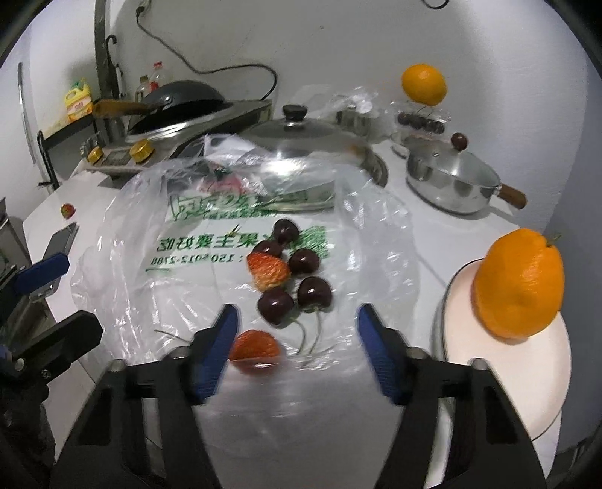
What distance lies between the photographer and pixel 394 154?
44.4 cm

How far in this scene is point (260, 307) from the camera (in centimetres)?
16.9

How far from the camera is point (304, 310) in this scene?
0.592 ft

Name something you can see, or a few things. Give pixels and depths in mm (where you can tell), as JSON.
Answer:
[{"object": "big orange", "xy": [519, 286]}, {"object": "glass-lidded pan", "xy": [312, 139]}, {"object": "white plate", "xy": [527, 380]}, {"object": "clear plastic bag", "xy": [124, 286]}, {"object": "steel saucepan", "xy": [452, 181], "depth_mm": 248}, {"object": "wok", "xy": [177, 102], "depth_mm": 410}]

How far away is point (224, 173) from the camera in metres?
0.258

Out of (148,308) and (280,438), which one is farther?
(148,308)

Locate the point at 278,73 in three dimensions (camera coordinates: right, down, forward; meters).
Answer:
(-0.053, -0.486, 0.515)

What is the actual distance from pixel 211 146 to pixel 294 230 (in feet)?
0.503

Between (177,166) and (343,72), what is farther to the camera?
(343,72)

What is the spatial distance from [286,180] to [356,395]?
21.2cm

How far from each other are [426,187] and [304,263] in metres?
0.224

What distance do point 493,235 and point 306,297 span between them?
0.302m

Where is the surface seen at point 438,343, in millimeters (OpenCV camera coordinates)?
(99, 68, 131)

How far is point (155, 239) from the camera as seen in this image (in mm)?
236

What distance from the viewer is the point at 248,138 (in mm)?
337

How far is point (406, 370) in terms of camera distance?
0.217 ft

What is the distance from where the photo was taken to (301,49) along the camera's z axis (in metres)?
0.450

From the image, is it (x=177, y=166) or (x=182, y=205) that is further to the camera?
(x=182, y=205)
